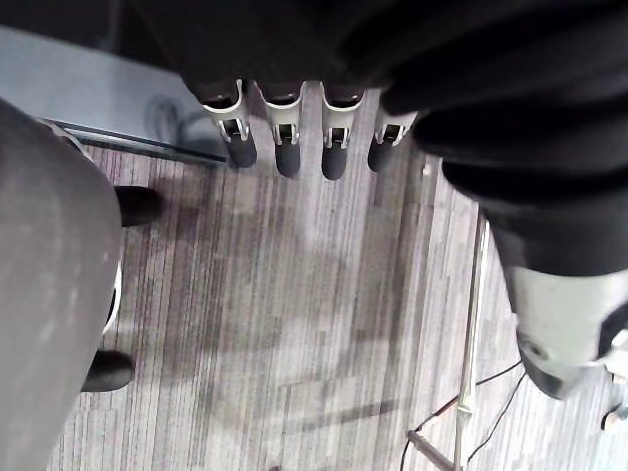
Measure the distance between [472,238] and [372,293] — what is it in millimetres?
370

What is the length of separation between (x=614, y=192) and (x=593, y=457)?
1.952m

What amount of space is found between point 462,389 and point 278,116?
30.77 inches

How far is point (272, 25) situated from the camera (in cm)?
6.5

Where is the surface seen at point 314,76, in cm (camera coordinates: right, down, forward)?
(0.0, -4.1, 7.9)

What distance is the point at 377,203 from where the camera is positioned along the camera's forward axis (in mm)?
724

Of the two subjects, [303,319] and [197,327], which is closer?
[197,327]

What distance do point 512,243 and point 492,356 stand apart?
107.5 cm

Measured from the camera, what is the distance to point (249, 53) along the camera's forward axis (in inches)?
2.89

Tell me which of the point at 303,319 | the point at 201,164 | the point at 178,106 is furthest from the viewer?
the point at 303,319

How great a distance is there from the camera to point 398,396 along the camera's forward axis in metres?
0.790

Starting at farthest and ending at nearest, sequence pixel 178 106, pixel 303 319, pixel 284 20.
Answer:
1. pixel 303 319
2. pixel 178 106
3. pixel 284 20

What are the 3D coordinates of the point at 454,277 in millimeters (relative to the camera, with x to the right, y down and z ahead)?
(401, 120, 851)

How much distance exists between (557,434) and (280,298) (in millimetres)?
1297

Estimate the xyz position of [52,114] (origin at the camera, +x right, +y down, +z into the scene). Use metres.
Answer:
(-0.306, -0.141, 0.369)

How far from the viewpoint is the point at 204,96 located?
104mm

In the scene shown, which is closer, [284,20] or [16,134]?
[284,20]

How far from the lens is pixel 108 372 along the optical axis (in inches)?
20.00

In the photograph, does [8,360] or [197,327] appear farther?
[197,327]

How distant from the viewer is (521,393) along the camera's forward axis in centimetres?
101.5

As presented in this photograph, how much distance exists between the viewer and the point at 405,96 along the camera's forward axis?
73 millimetres

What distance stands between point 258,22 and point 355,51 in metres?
0.021

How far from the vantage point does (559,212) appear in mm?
65
